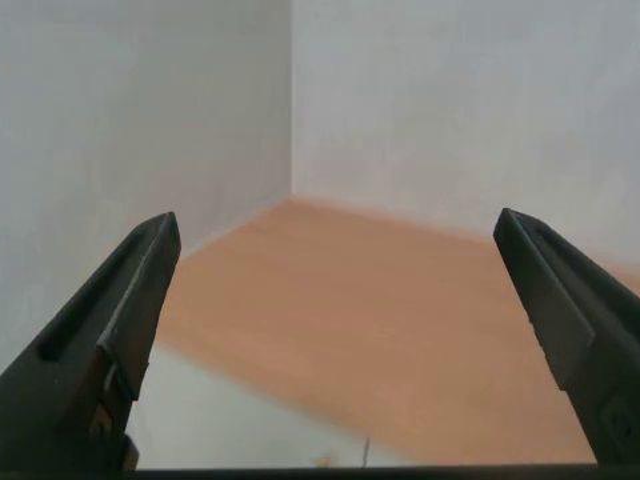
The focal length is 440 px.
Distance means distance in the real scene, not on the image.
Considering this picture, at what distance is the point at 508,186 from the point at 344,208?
35.4cm

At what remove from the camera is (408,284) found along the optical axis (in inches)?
28.50

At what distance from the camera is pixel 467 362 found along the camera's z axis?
55.8cm

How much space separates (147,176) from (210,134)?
153mm

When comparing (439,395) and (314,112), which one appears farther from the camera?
(314,112)

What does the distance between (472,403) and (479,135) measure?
21.24 inches

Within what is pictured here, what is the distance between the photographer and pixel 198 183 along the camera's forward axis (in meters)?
0.776

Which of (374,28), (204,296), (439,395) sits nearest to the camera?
(439,395)

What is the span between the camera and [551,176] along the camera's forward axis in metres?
0.815

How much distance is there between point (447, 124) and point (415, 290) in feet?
1.175

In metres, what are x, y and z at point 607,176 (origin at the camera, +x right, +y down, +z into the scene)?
(0.510, -0.112, 0.774)

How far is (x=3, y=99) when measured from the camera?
47.3 centimetres

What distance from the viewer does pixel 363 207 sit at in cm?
102.6

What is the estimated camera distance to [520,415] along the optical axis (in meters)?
0.484

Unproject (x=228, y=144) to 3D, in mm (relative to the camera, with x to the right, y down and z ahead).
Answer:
(-173, -181, 822)

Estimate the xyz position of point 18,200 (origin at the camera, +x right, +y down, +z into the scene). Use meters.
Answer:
(-0.366, -0.048, 0.512)

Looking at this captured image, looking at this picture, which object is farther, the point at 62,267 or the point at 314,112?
the point at 314,112

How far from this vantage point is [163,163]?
696mm

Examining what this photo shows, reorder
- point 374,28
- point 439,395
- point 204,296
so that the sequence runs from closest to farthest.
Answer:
1. point 439,395
2. point 204,296
3. point 374,28

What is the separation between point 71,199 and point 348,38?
615 mm

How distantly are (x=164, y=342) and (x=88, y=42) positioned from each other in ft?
1.308

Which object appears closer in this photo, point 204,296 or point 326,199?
point 204,296

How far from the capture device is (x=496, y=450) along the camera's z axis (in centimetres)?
44.1
